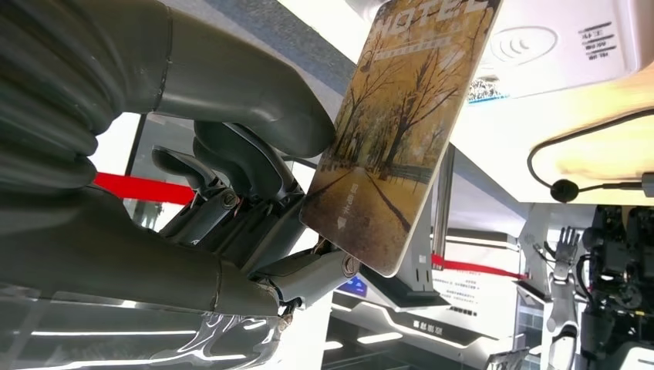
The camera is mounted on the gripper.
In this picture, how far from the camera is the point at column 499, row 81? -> approx. 15.9 centimetres
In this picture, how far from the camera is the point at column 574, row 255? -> approx. 162.7 centimetres
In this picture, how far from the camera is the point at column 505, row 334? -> approx. 657.7 centimetres
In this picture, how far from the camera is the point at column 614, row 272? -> approx. 156.6 centimetres
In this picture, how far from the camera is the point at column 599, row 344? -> approx. 151.2 centimetres
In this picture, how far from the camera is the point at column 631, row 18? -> approx. 11.3 centimetres
